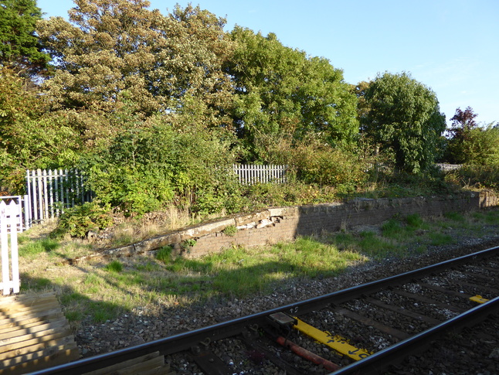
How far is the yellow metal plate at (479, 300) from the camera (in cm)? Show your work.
Opposite edges: (470, 296), (486, 301)
Real size ≈ 24.9 cm
Size in pixels = √((486 - 470)² + (301 - 296)²) = 17 px
Focal length ≈ 340 px
Depth = focal length × real size / size in pixels = 340 × 24.9 / 17 = 498.0 cm
